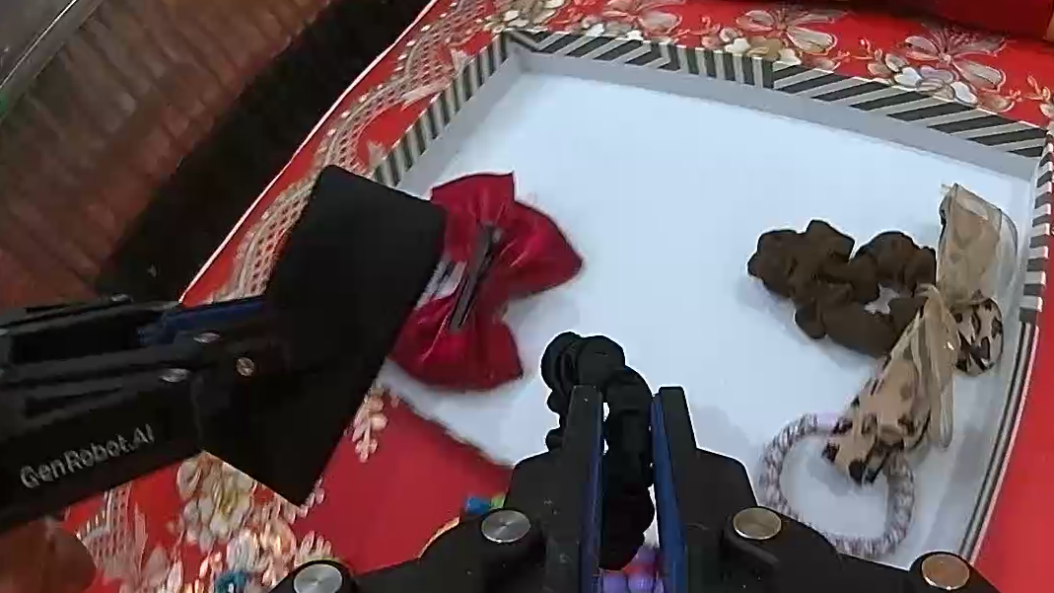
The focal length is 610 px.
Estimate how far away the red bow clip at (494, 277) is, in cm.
29.4
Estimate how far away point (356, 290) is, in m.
0.178
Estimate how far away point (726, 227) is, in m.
0.286
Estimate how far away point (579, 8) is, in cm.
43.7
